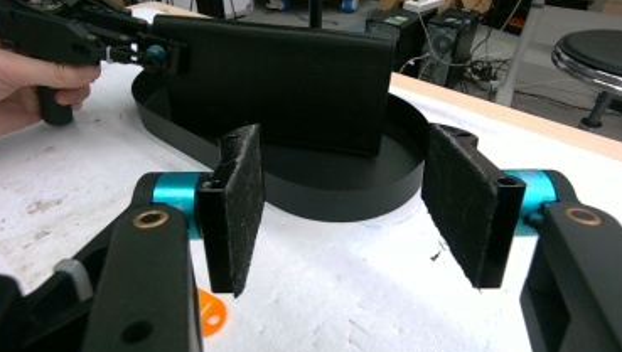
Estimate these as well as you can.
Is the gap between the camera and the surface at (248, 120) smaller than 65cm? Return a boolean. True
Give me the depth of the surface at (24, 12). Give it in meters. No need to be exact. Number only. 0.25
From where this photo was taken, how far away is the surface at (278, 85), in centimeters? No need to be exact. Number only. 30
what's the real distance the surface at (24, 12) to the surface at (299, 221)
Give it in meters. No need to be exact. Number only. 0.24
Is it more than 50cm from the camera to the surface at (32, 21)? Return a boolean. False
